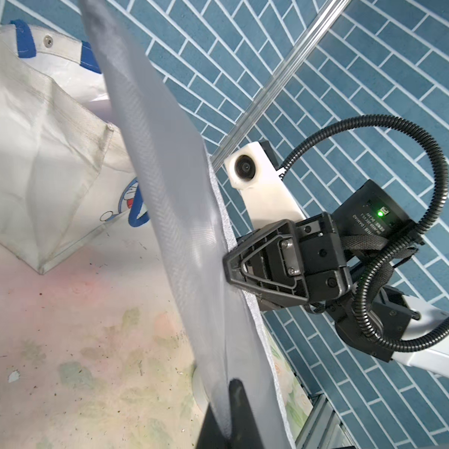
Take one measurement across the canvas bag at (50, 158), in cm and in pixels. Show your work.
Actual size ≈ 33.2 cm
Opposite edges: (38, 271), (65, 35)
Size in pixels = √((65 − 38)² + (271 − 35)²) = 238 px
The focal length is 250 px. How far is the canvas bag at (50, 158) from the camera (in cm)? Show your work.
Distance = focal length × actual size / size in pixels = 250 × 33.2 / 238 = 34.9 cm
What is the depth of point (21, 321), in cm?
32.2
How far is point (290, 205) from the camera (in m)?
0.218
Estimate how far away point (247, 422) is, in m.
0.070
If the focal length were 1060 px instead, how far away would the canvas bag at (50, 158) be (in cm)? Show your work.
Distance = focal length × actual size / size in pixels = 1060 × 33.2 / 238 = 147.9 cm
